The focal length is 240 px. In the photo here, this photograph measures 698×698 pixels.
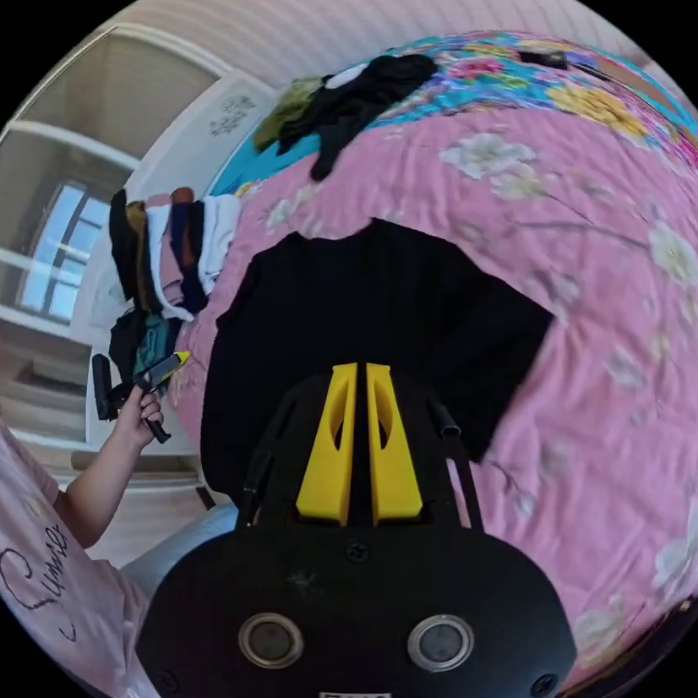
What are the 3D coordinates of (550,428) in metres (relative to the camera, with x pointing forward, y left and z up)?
(0.153, -0.176, -0.067)

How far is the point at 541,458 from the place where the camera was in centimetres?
15.0

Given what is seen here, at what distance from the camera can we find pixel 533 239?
0.621 feet

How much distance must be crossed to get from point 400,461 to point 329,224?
0.407m

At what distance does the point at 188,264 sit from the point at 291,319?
1.465 feet

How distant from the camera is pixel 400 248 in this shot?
0.937 ft

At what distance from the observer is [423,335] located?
24.6 centimetres

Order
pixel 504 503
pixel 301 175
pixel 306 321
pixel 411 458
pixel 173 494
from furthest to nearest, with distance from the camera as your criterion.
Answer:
pixel 173 494
pixel 301 175
pixel 306 321
pixel 504 503
pixel 411 458

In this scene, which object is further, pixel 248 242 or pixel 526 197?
pixel 248 242

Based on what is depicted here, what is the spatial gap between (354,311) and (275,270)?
0.211 metres

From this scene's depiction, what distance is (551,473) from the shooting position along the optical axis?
0.140 meters

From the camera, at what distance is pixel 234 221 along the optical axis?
631mm

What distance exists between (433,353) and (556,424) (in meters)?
0.140

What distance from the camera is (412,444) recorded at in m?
0.073

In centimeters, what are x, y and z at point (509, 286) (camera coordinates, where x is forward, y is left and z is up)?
(20.3, -16.1, 6.5)

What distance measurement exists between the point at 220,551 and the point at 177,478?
87.96 inches

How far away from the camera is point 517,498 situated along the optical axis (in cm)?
14.9

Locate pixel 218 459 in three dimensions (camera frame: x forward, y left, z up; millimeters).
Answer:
(392, 259, -211)

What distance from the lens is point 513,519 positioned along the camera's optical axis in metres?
0.144

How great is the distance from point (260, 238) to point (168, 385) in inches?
24.71

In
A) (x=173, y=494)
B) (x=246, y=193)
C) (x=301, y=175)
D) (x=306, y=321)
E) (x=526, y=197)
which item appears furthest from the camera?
(x=173, y=494)

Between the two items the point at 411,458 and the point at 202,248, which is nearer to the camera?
the point at 411,458

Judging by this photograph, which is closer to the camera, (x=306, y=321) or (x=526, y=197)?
(x=526, y=197)
